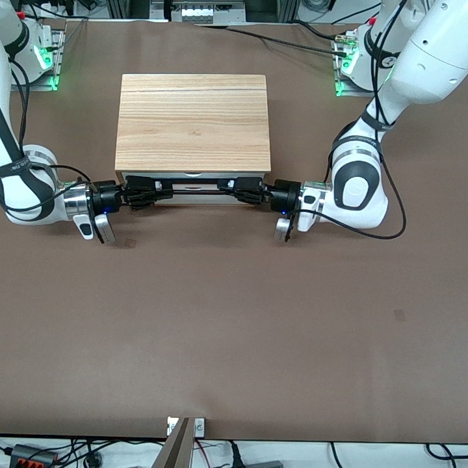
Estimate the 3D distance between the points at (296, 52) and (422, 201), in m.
0.584
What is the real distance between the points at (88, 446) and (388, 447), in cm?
67.4
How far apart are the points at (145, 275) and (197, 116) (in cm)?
41.5
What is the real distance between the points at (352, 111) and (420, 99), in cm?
53.9
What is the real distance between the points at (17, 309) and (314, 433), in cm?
76.6
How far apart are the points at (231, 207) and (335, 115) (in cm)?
42.5
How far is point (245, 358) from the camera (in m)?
1.016
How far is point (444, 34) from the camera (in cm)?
63.2
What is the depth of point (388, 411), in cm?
97.8
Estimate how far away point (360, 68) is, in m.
1.226
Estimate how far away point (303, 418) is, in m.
0.972
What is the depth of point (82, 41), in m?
1.322
